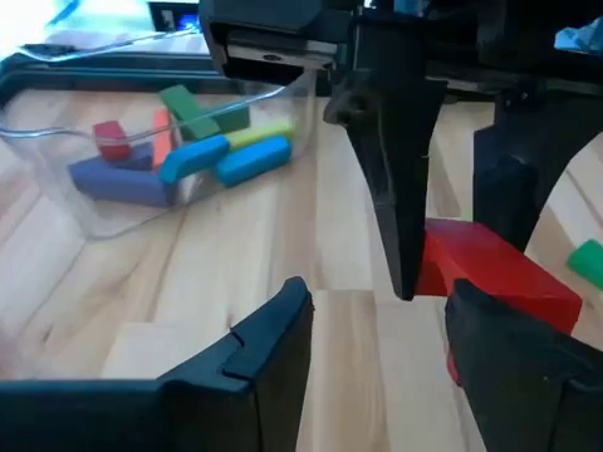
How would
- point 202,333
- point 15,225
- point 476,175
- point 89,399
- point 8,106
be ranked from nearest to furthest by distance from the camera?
point 89,399 < point 476,175 < point 202,333 < point 15,225 < point 8,106

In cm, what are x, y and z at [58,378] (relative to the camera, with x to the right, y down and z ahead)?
(-15.2, 9.6, 26.8)

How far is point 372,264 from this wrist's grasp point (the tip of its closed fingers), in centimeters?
21.5

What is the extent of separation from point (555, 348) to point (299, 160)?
0.367m

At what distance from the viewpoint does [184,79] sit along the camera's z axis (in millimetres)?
513

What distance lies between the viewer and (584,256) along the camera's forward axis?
0.301 metres

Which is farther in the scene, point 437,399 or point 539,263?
point 539,263

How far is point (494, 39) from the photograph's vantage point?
0.120 m

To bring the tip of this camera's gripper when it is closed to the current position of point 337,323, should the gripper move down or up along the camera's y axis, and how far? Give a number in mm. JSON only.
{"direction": "down", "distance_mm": 48}

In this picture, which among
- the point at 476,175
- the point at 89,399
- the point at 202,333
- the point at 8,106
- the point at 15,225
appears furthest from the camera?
the point at 8,106

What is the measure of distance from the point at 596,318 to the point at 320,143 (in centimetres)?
29.7

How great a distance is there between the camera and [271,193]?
381mm

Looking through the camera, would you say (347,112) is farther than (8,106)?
No

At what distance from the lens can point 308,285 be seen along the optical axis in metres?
0.306

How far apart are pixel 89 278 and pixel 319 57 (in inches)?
10.32

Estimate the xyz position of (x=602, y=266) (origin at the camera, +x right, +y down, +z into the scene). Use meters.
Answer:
(0.234, 0.032, 0.293)

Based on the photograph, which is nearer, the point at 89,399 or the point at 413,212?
the point at 89,399

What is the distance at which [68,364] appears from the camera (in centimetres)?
26.7

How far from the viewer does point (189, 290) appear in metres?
0.306

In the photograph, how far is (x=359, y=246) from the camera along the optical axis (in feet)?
1.091

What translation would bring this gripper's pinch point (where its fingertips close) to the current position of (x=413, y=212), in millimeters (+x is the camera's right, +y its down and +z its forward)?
(17, -25, 27)

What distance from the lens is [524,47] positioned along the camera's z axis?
122 mm

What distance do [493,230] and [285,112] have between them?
0.358 m

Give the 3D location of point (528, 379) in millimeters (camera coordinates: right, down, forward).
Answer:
(38, 26, 64)

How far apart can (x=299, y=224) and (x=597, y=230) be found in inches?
10.49

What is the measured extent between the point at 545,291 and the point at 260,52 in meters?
0.110

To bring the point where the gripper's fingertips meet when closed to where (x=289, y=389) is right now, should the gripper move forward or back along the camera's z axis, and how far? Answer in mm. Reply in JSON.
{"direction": "back", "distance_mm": 30}
